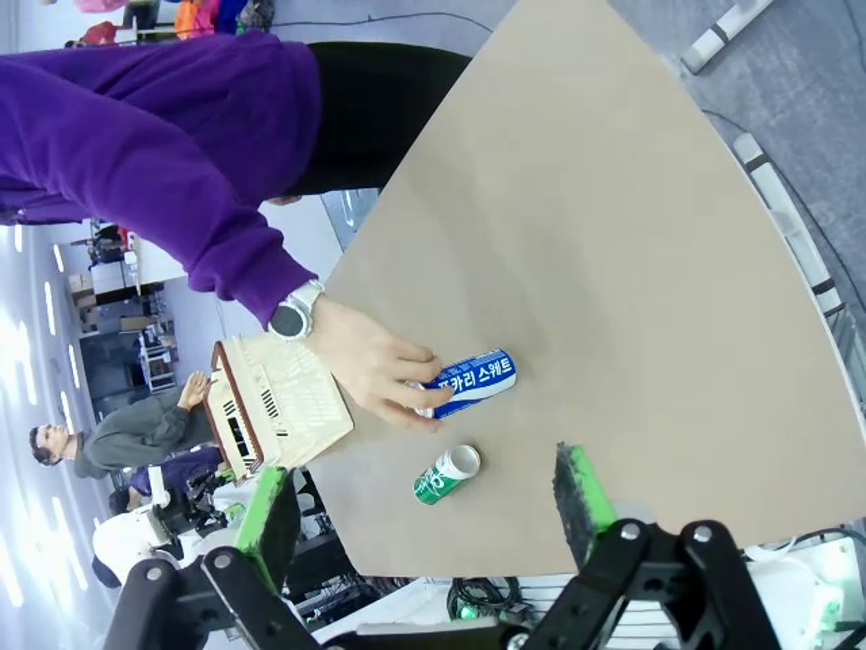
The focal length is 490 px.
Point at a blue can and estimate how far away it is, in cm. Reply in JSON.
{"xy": [479, 378], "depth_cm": 53.8}
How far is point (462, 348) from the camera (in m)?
0.650
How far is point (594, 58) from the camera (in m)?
0.396
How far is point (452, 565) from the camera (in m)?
0.795
